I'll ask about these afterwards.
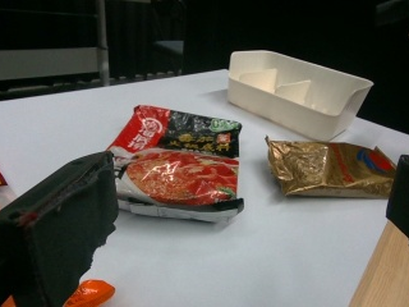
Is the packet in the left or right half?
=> right
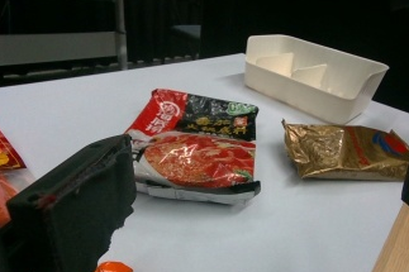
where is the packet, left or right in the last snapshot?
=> right
